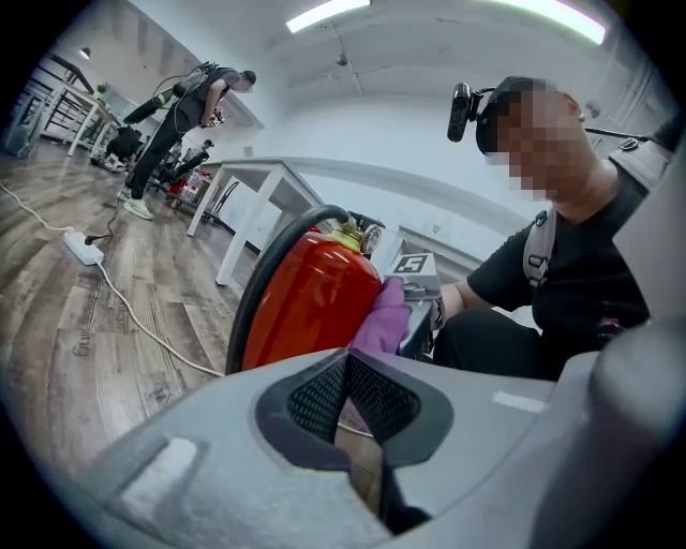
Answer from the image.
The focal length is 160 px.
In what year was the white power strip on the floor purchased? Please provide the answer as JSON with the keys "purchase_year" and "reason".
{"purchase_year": null, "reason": "The year of purchase cannot be determined from a photograph."}
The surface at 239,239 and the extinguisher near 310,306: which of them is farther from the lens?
The surface at 239,239
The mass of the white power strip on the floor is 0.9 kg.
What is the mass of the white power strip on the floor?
The mass of the white power strip is 0.9 kg.
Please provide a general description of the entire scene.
The photograph shows an indoor workspace with white walls, bright ceiling lights and a wood-patterned floor, seen through a wide-angle lens. A person in dark clothing with a head-mounted device is positioned on the right beside a red cylinder and a purple cloth, while another person wearing a backpack stands in the background. White tables and cables are also visible, and part of a grey gripper occupies the foreground.
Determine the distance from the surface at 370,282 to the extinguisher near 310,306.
0.06 metres
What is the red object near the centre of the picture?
It is a fire extinguisher.
